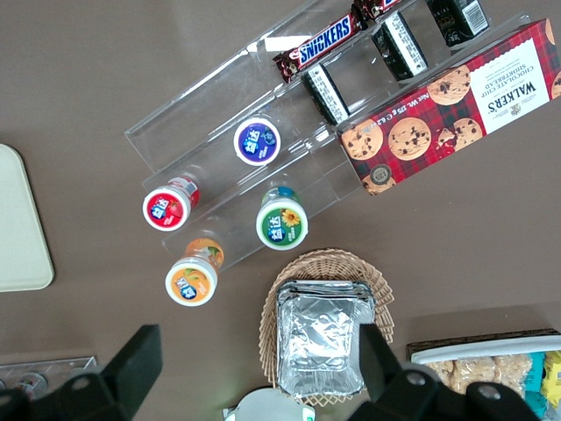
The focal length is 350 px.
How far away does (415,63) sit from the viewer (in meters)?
0.38

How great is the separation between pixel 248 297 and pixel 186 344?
0.523 ft

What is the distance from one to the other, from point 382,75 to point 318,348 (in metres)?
0.46

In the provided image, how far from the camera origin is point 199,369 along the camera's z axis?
2.281 feet

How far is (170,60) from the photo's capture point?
1.748 ft

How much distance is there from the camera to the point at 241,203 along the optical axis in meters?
0.59

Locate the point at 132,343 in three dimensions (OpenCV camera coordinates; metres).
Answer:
(-0.054, 0.048, 0.124)

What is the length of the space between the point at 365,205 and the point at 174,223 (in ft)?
1.08

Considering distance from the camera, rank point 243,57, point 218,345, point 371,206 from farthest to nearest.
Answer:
1. point 218,345
2. point 371,206
3. point 243,57

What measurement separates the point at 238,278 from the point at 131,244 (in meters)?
0.20

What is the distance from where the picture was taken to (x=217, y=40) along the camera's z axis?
20.68 inches

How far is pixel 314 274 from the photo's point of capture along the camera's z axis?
2.059ft

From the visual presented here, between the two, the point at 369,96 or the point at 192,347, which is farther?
the point at 192,347

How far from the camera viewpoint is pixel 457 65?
1.202ft

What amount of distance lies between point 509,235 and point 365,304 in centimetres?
29.6

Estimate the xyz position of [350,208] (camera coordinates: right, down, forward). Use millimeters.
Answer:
(112, 1, 605)

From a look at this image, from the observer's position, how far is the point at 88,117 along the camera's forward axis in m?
0.55

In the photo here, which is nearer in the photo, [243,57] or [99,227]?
[243,57]

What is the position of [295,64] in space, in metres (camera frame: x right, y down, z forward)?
(0.012, -0.174, 0.422)

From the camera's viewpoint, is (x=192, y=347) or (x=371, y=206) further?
(x=192, y=347)

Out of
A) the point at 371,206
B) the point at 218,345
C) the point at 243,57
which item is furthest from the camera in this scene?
the point at 218,345

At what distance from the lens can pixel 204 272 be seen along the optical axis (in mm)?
403

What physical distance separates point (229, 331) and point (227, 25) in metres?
0.53
